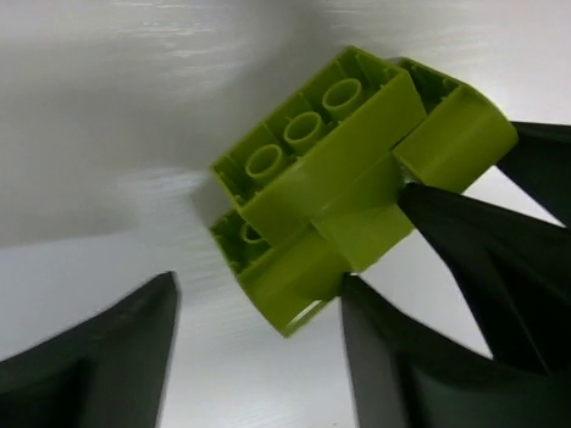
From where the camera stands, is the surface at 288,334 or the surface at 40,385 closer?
the surface at 40,385
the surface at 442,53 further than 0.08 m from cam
yes
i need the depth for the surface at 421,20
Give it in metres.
0.167 m
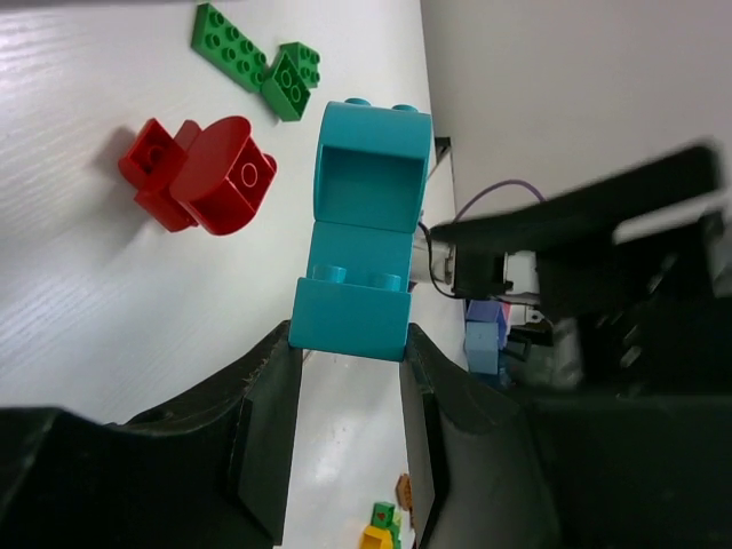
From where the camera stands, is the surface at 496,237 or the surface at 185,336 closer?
the surface at 496,237
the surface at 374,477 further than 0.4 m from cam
yes
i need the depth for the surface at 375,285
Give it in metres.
0.131 m
